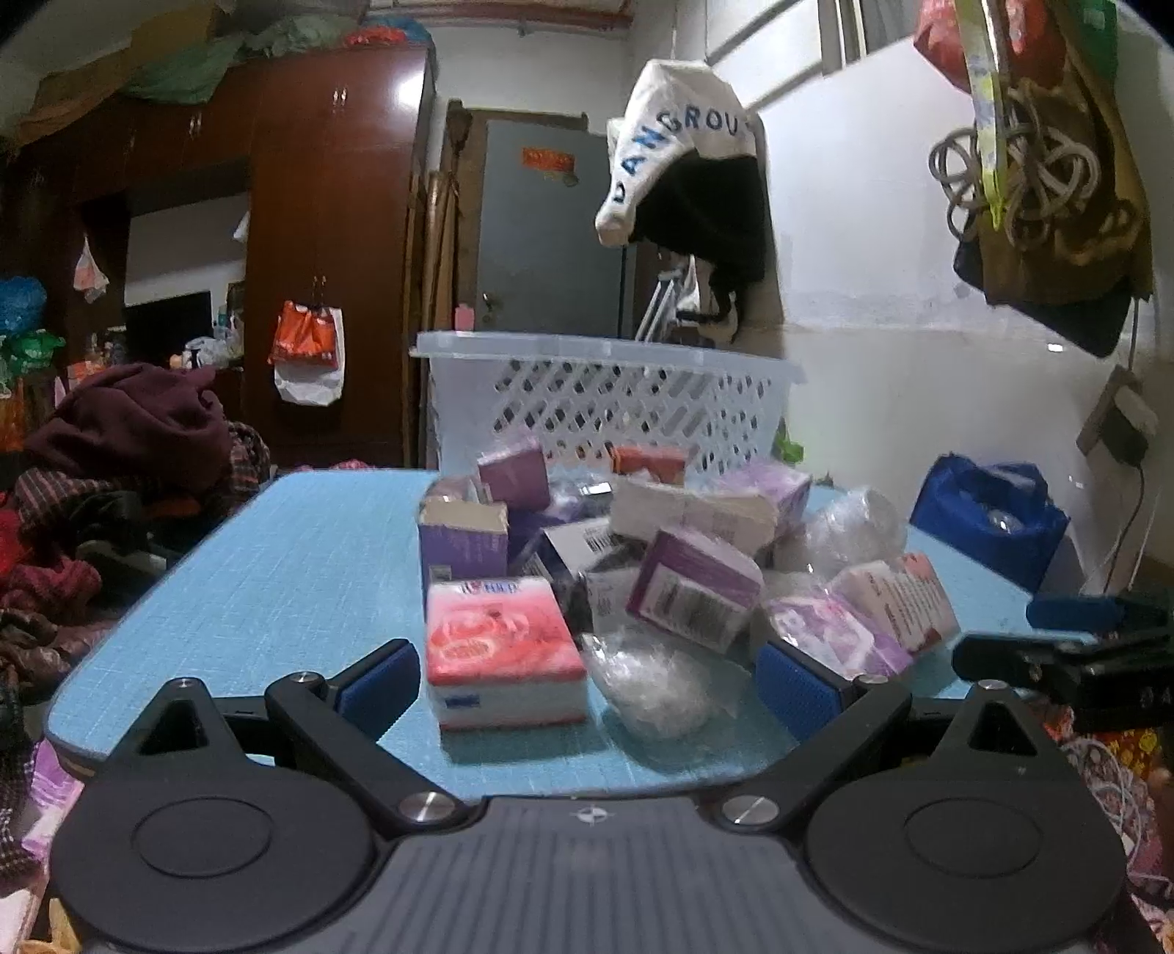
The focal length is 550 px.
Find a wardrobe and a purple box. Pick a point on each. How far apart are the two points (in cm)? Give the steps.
Wardrobe: at (331, 243), depth: about 201.0 cm
Purple box: at (694, 584), depth: about 18.7 cm
Offset in the image plane: about 171.0 cm
Depth offset = 201.0 - 18.7 = 182.3 cm
Distance = sqrt(offset in the image plane^2 + depth offset^2) = sqrt(171.0^2 + 182.3^2) = 249.9 cm
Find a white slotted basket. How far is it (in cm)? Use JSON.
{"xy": [610, 401], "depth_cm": 35.2}
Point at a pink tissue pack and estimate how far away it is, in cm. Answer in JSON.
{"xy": [503, 661], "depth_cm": 17.2}
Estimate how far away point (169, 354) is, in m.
2.11
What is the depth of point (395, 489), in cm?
44.2
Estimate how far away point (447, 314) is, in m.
2.57
